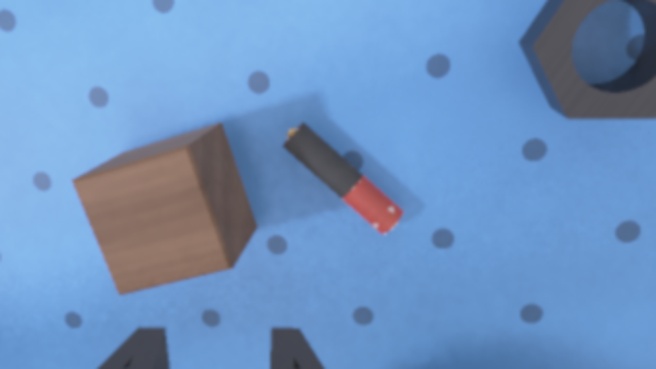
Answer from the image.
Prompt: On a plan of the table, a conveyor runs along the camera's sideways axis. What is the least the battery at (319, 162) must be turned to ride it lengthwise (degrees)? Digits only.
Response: 42

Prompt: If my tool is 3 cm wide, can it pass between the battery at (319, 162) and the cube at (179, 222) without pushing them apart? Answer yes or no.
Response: no

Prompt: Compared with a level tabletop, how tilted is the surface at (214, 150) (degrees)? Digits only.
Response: 90

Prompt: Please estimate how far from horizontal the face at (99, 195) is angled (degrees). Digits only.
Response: 0

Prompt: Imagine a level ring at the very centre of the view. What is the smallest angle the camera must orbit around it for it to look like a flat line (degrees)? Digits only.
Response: 74

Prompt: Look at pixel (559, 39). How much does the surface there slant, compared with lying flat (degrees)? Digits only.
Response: 0

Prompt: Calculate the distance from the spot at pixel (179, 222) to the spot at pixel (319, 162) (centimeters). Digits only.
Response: 5

